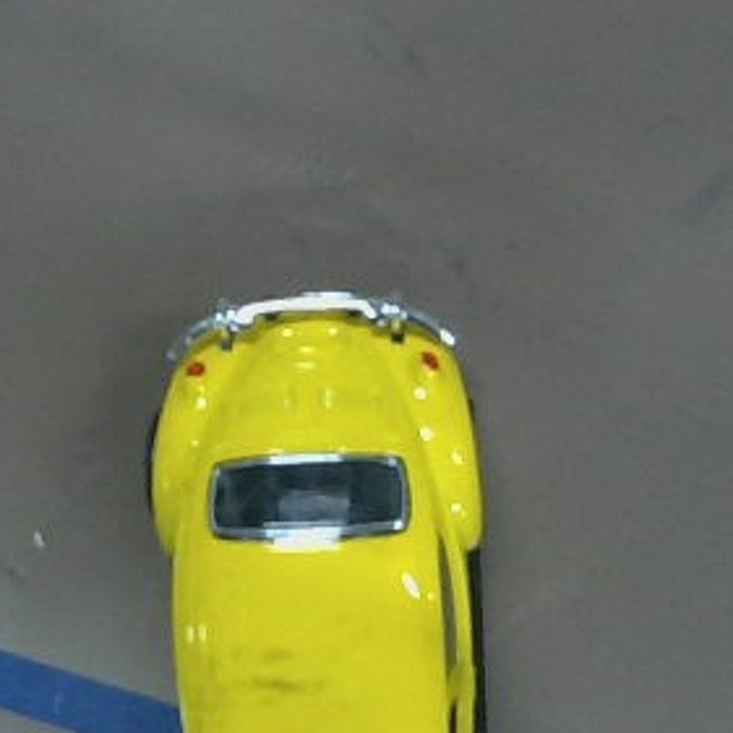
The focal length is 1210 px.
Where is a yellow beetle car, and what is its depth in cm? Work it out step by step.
Position in the image: (314, 478)
Endpoints: (175, 637), (477, 623)
Apparent size = √((477 − 175)² + (637 − 623)²) = 302 px
Physical size ≈ 4.2 cm
Depth = focal length × physical size ÷ apparent size = 1210 × 4.2 ÷ 302 = 16.8 cm
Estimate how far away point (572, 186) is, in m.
0.180
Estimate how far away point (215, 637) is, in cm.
15.6
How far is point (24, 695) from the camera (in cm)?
19.7
